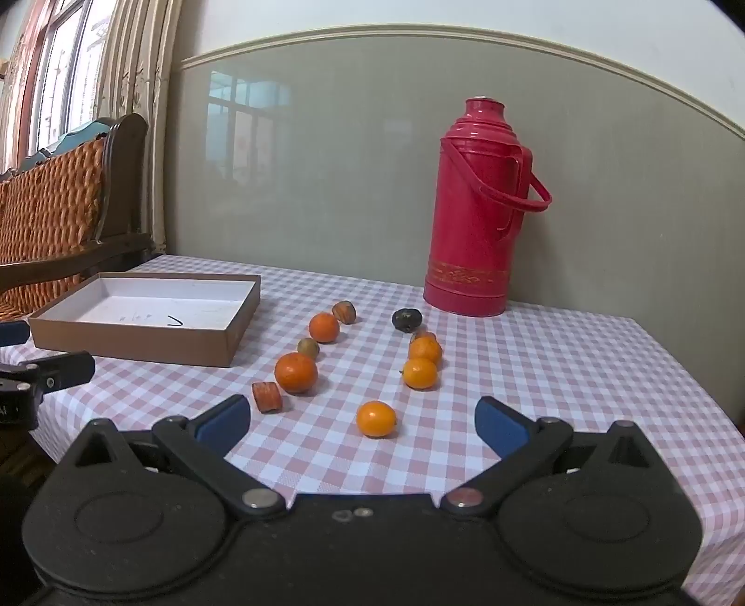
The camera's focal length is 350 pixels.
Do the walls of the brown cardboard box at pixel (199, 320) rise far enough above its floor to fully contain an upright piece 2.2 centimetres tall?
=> yes
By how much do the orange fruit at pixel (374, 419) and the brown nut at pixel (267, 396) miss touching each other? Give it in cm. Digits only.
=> 6.9
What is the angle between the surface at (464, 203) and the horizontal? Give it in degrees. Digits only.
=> 87
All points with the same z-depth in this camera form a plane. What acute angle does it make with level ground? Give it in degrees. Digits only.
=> 70
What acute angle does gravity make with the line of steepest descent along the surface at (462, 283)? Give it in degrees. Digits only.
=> 6
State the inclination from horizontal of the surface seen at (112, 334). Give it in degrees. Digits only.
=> 88
